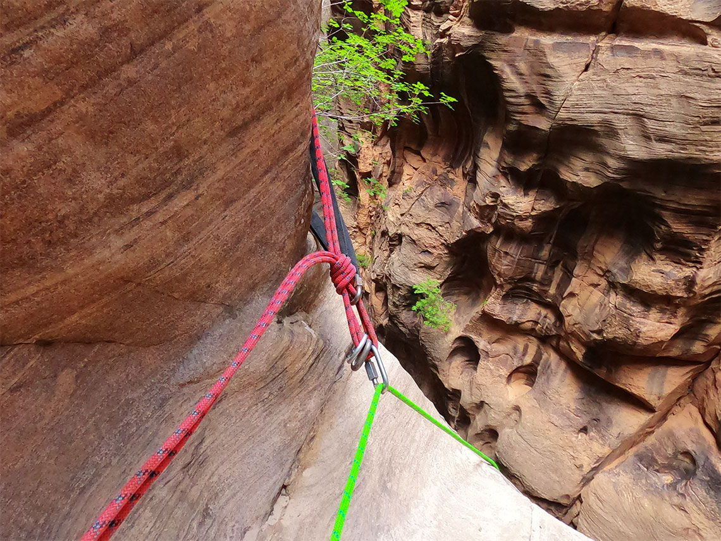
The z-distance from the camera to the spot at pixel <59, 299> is 0.470 m.
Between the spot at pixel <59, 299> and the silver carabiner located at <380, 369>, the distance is 0.371 m.
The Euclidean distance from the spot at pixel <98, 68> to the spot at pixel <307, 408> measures 0.508 m.
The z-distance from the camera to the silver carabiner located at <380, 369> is 0.586 m.
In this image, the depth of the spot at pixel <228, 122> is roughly 0.544 m.
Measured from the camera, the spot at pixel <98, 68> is 0.433 m away.
